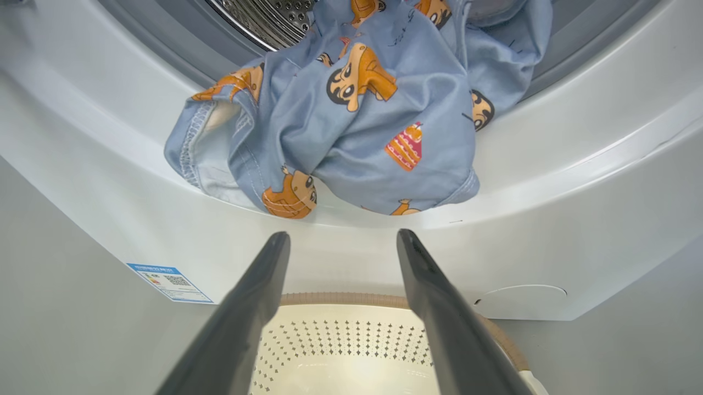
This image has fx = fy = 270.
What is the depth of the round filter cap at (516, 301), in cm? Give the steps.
Real size ≈ 10.7 cm
Opposite edges: (475, 301), (562, 301)
Size in pixels = 562 − 475 = 87 px
Depth = focal length × real size ÷ size in pixels = 270 × 10.7 ÷ 87 = 33.2 cm
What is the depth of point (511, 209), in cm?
20.3
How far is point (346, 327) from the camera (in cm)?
31.0
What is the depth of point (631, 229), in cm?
20.8
